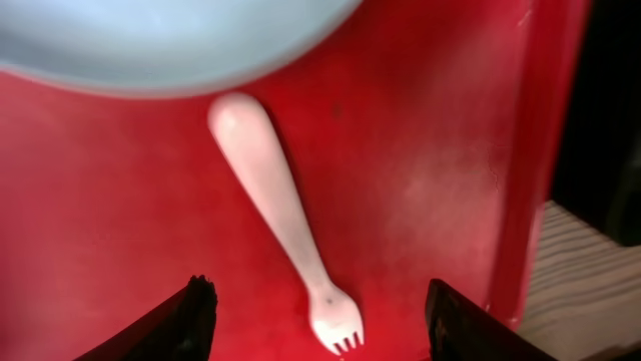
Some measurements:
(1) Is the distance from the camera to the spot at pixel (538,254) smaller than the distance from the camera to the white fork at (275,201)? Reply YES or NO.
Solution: NO
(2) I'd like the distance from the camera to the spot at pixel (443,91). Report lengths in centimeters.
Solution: ~15.4 cm
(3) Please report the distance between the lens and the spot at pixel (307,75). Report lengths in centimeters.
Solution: ~13.2 cm
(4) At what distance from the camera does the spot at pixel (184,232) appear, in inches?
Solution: ~5.5 in
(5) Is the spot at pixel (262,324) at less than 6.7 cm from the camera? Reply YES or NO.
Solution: NO
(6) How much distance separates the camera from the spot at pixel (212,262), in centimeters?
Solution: ~14.8 cm
